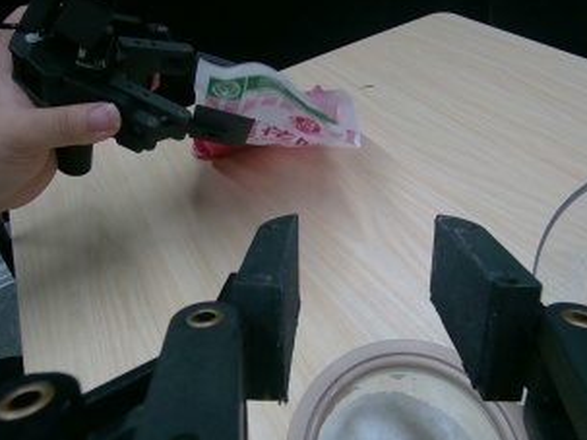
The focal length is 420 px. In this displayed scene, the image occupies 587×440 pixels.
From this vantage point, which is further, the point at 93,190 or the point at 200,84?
the point at 93,190

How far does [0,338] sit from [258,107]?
1.261 meters

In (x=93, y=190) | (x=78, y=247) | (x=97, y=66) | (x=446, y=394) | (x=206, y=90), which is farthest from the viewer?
(x=93, y=190)

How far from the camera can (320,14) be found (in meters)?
1.202

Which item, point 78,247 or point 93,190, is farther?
point 93,190

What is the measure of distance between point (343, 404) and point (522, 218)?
0.730 ft

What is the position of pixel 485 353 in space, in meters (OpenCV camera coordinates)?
(0.035, 0.024, 0.073)

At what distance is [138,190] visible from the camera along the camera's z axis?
40.4cm

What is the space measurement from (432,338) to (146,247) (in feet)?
0.758

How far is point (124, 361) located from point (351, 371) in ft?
0.605

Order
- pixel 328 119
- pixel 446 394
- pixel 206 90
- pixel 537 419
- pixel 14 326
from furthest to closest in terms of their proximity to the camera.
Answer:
pixel 14 326, pixel 328 119, pixel 206 90, pixel 446 394, pixel 537 419

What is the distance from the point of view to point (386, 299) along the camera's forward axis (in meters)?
0.273

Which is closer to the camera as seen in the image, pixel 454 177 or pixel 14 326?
pixel 454 177

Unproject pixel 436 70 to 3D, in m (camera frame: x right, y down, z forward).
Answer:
(0.167, -0.173, 0.475)

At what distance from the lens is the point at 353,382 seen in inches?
5.93

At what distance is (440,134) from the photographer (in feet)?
1.274

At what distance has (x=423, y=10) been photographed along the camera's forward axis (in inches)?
55.43

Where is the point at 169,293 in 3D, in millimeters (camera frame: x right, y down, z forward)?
(-88, 53, 310)

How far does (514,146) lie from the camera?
0.359 metres

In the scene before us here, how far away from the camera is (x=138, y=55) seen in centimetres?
28.6

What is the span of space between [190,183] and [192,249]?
0.278ft

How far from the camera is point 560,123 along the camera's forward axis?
37.1 centimetres

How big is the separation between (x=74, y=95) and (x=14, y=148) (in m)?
0.046
